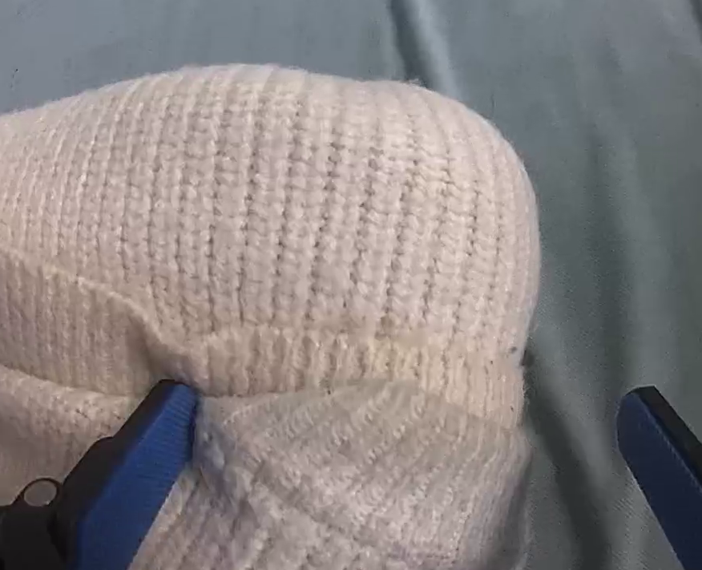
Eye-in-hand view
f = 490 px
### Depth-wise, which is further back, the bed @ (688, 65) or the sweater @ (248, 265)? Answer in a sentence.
Comparing how far the bed @ (688, 65) and the sweater @ (248, 265) are from the camera, the farther is the bed.

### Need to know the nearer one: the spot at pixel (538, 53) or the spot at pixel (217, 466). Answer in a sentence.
Of the spot at pixel (538, 53) and the spot at pixel (217, 466), the camera is closer to the spot at pixel (217, 466).

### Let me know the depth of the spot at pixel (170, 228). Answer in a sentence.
The camera sees the spot at pixel (170, 228) at a depth of 11.1 centimetres.

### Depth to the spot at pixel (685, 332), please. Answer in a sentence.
In camera coordinates, the spot at pixel (685, 332) has a depth of 16.8 centimetres.

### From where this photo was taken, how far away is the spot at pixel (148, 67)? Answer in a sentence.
The range from the camera to the spot at pixel (148, 67) is 35.1 centimetres.

